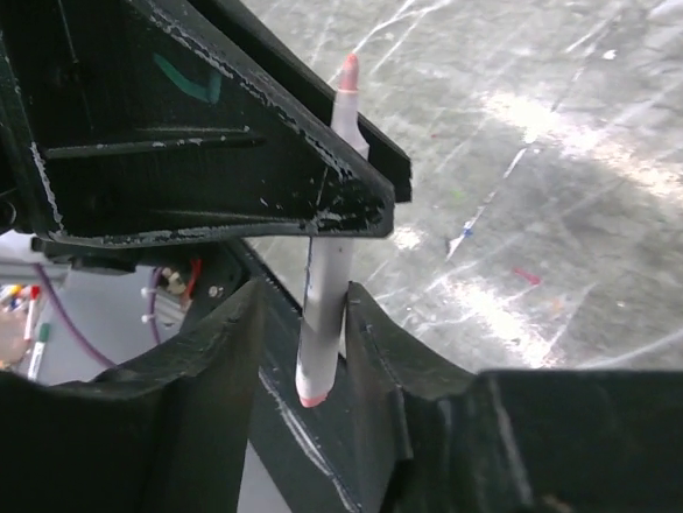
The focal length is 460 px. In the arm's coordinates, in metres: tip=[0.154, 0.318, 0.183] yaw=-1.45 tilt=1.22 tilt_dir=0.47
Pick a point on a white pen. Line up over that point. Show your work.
White pen: at (329, 255)
Where the gripper would land: (510, 310)
Error right in the image ~ 0.022 m (measured parallel to the ground, though from here the point appears left of the landing spot)
Error up in the image ~ 0.008 m
Image right, in the arm's axes = (cos(yaw), sin(yaw)) = (cos(-1.45), sin(-1.45)) = (0.121, -0.993)
Image up, in the arm's axes = (-sin(yaw), cos(yaw)) = (0.993, 0.121)
Move = error right * image right + error up * image up = 0.022 * (0.121, -0.993) + 0.008 * (0.993, 0.121) = (0.011, -0.021) m
Target = tip + move = (0.154, 0.318) + (0.011, -0.021) = (0.165, 0.297) m
Length of the move = sqrt(0.011**2 + (-0.021)**2) = 0.024 m
Lined up before the move (within 0.02 m)? 0.024 >= 0.02, so no
